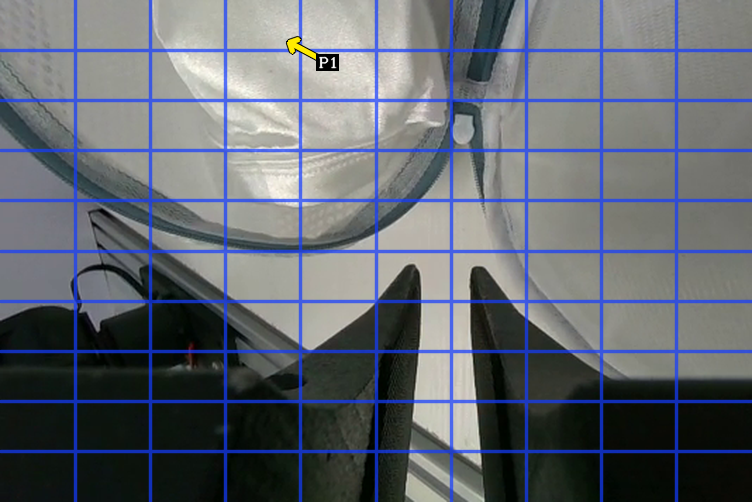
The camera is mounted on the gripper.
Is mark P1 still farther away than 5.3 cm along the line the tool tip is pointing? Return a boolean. False
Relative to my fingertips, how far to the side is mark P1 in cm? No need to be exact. Approximately 4 cm to the left.
